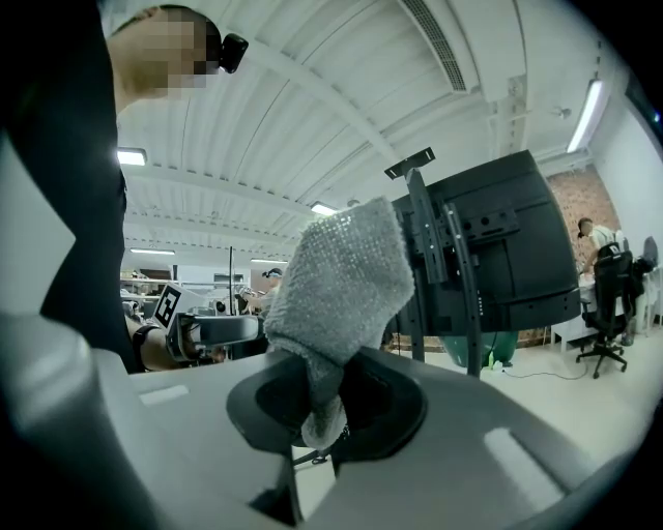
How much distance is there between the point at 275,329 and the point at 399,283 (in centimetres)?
8.0

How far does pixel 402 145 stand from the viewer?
1.571m

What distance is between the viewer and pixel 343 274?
87 millimetres

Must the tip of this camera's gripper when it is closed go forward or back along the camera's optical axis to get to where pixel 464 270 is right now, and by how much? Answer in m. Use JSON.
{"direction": "forward", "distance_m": 0.319}

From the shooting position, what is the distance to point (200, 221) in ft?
8.616

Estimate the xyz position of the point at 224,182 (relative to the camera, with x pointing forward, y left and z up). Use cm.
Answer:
(180.2, 153.1, 117.2)

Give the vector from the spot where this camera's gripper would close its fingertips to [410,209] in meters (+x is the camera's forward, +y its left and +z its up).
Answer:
(0.607, -0.401, 0.334)

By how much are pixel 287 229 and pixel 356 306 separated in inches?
149.08

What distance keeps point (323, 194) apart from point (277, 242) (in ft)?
6.860

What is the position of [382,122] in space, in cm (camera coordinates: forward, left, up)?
(128.8, -54.0, 153.4)

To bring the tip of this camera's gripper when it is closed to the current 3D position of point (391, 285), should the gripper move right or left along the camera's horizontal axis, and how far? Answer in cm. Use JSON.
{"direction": "right", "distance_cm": 4.3}

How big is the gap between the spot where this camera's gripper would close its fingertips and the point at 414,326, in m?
0.554

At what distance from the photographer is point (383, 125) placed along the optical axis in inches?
52.19

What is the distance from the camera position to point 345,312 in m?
0.087

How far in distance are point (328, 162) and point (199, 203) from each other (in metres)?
2.280

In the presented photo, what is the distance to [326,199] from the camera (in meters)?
2.651

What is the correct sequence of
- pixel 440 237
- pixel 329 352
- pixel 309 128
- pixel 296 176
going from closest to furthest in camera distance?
1. pixel 329 352
2. pixel 440 237
3. pixel 309 128
4. pixel 296 176

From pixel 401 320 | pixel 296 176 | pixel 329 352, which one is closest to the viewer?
pixel 329 352

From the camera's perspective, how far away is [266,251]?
4684 mm

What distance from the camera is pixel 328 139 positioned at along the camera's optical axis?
1.489 metres

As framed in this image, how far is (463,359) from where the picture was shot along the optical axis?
1528 mm

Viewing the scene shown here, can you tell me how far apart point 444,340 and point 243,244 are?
16.420 ft

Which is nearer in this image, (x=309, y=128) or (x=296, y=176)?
(x=309, y=128)

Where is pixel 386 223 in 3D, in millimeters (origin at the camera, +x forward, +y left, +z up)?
(94, -34, 27)

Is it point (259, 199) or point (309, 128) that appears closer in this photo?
point (309, 128)

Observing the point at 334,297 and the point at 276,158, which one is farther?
the point at 276,158

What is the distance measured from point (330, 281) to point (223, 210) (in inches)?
130.29
